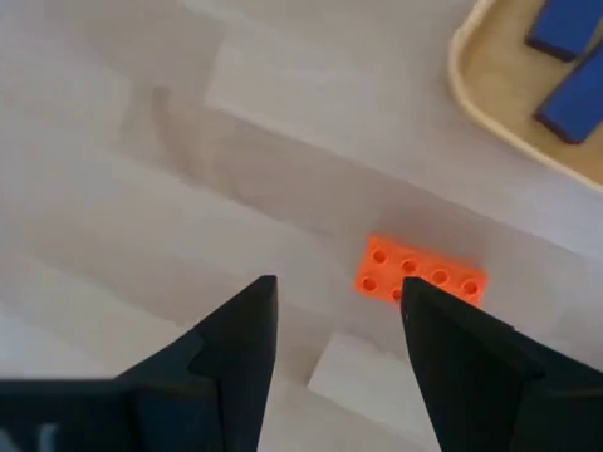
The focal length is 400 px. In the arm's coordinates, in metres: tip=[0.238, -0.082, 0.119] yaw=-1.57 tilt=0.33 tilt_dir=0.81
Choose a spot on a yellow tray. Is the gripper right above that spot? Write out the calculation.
Yellow tray: at (553, 142)
Where the gripper would land: (375, 225)
Error right in the image ≈ 0.090 m
Error up in the image ≈ 0.047 m
Image right, in the arm's axes = (cos(yaw), sin(yaw)) = (cos(-1.57), sin(-1.57)) = (0.001, -1.000)
Image up, in the arm's axes = (-sin(yaw), cos(yaw)) = (1.000, 0.001)
Move = error right · image right + error up · image up = 0.090 · (0.001, -1.000) + 0.047 · (1.000, 0.001) = (0.047, -0.090) m
Goal = tip + move = (0.238, -0.082) + (0.047, -0.090) = (0.285, -0.172) m
Distance to move = √(0.047² + (-0.090)²) = 0.102 m
Lined up (within 0.02 m)? 0.102 ≥ 0.02, so no
